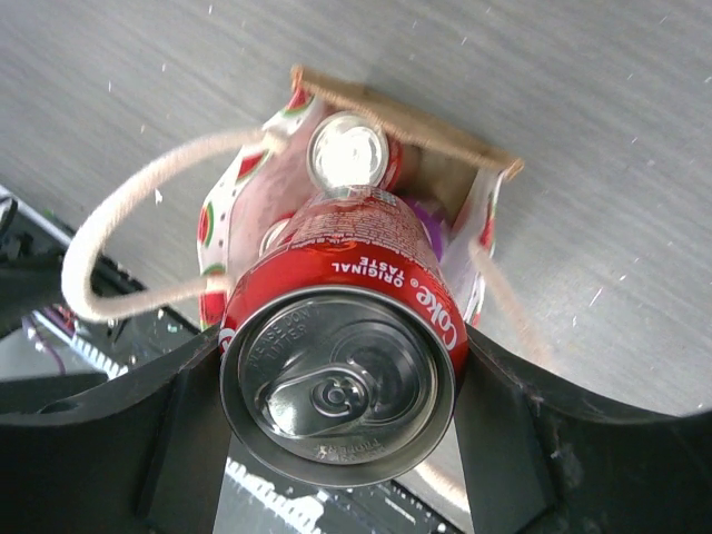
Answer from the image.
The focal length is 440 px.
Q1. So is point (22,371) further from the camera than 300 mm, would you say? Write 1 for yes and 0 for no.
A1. 1

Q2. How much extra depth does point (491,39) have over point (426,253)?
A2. Approx. 215 mm

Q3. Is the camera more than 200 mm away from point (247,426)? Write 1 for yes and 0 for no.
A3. 0

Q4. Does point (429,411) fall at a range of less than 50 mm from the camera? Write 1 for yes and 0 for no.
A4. 0

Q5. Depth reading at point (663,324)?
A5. Approx. 351 mm

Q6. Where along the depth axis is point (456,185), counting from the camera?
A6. Approx. 370 mm

